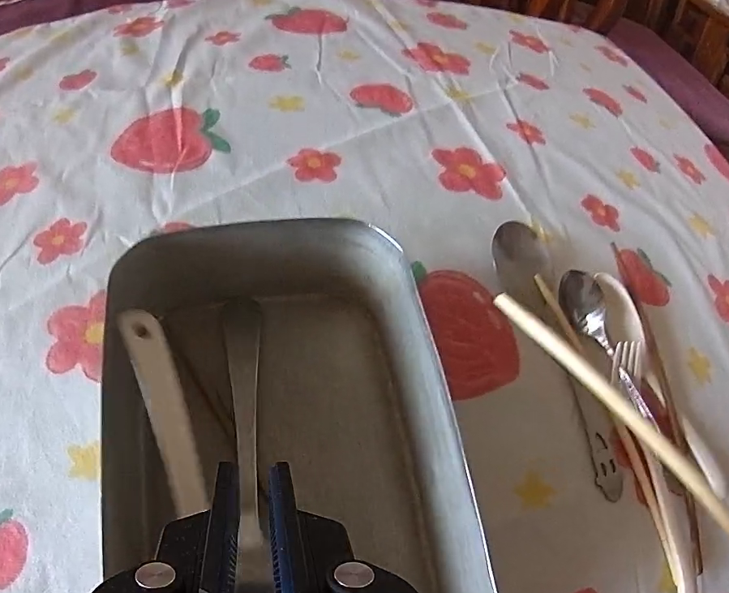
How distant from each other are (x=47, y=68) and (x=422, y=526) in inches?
19.20

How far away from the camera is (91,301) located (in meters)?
0.231

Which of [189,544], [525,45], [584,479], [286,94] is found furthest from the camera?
[525,45]

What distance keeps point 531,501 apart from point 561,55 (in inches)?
21.22

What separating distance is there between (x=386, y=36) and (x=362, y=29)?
1.04 inches

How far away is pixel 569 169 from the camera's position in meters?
0.376

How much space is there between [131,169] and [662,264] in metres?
0.385

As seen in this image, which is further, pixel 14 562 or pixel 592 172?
pixel 592 172

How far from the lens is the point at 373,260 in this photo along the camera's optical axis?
22.4 centimetres

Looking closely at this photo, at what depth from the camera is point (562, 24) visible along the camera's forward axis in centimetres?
62.8

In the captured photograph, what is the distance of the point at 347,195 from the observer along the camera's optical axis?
1.003 ft

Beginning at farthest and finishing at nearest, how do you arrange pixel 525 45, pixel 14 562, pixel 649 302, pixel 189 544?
pixel 525 45 > pixel 649 302 > pixel 14 562 > pixel 189 544

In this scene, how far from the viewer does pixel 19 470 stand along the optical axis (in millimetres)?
173

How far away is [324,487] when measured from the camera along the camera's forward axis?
0.197m

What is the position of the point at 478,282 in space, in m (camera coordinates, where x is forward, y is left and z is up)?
(0.282, -0.066, 0.009)

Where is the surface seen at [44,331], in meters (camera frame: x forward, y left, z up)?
(0.216, 0.161, -0.015)

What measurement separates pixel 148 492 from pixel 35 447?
0.206ft

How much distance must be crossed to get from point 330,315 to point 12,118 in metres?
0.321

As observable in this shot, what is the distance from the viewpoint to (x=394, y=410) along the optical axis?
0.731 ft

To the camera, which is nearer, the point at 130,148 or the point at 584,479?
the point at 584,479

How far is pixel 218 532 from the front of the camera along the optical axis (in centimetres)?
8.5

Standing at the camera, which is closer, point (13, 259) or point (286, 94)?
point (13, 259)

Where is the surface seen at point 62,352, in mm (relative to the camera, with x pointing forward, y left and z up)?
(211, 146, -25)
